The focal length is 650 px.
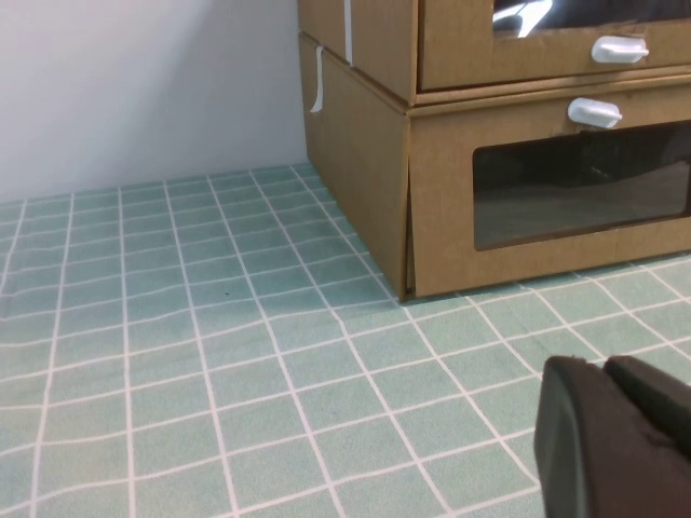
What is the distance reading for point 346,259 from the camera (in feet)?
1.823

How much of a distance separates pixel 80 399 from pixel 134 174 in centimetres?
38.6

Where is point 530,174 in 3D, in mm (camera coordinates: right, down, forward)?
(138, -67, 473)

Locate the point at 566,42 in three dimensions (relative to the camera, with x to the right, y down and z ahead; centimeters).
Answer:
(14.5, -14.4, 42.1)

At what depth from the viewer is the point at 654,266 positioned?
20.44 inches

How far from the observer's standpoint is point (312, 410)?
38.9 cm

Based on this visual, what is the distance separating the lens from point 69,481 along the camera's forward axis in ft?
1.145

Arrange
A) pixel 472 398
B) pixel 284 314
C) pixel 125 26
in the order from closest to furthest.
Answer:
1. pixel 472 398
2. pixel 284 314
3. pixel 125 26

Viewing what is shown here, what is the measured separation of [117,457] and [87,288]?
206mm

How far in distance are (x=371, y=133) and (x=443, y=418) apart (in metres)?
0.229

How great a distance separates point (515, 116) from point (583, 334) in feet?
0.503

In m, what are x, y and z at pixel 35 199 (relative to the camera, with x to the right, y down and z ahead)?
(-0.328, -0.074, 0.713)

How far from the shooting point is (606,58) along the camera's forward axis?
0.425 metres

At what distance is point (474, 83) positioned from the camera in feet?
1.366

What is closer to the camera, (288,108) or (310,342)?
(310,342)

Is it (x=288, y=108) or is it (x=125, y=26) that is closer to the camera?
(x=125, y=26)

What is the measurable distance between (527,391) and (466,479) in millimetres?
82

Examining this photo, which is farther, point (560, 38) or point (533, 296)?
point (533, 296)

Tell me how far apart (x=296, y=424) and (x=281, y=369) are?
54 millimetres

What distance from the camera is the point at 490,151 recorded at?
1.478 feet

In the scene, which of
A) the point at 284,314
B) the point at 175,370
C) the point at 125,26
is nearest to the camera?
the point at 175,370

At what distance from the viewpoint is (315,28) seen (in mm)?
640

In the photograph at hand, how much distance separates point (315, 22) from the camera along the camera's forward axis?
25.03 inches
